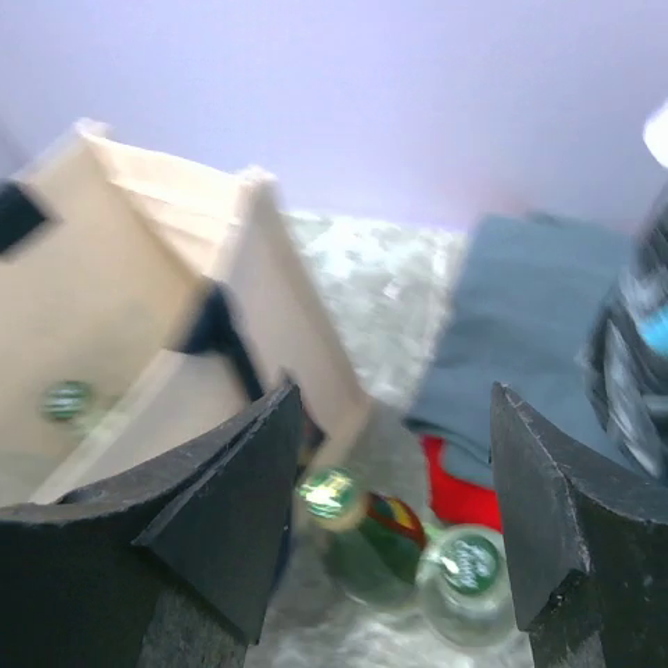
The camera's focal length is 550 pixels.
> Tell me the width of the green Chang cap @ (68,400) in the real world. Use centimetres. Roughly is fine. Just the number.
3
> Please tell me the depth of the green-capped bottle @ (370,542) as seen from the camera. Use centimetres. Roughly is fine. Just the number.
29
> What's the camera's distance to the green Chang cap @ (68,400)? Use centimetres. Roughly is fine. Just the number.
32
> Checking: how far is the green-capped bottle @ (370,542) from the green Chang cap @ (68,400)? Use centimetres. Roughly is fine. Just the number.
20
